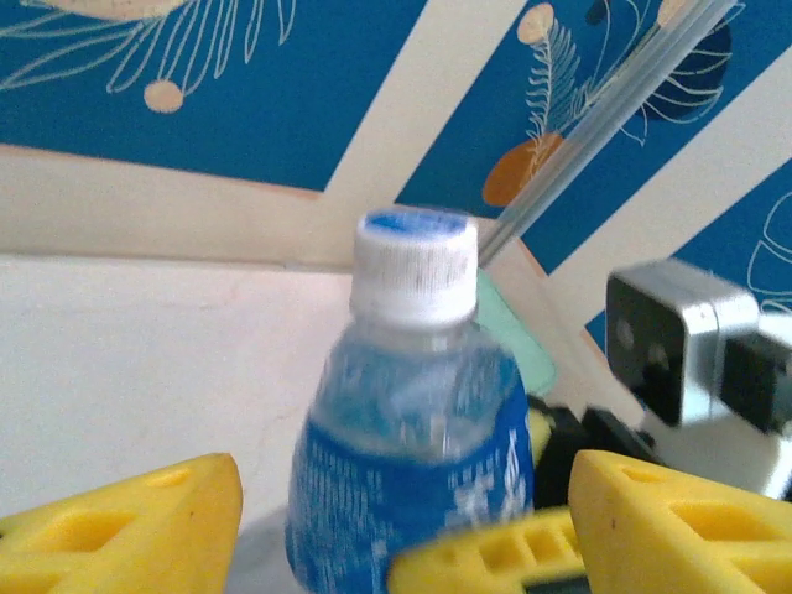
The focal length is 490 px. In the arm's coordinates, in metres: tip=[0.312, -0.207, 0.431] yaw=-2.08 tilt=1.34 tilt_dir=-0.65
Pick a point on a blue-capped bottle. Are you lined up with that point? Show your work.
Blue-capped bottle: at (413, 448)
Going straight down, the gripper lands: below the picture
Error right in the picture ≈ 0.010 m
Error up in the picture ≈ 0.016 m
Picture right, in the arm's axes = (cos(yaw), sin(yaw)) = (cos(-2.08), sin(-2.08)) = (-0.487, -0.873)
Picture up, in the arm's axes = (-sin(yaw), cos(yaw)) = (0.873, -0.487)
Move = error right × picture right + error up × picture up = 0.010 × (-0.487, -0.873) + 0.016 × (0.873, -0.487) = (0.009, -0.017) m
Target = tip + move = (0.312, -0.207) + (0.009, -0.017) = (0.321, -0.224) m
Distance to move = √(0.009² + (-0.017)²) = 0.019 m
Lined up (within 0.02 m)? 0.019 < 0.02, so yes
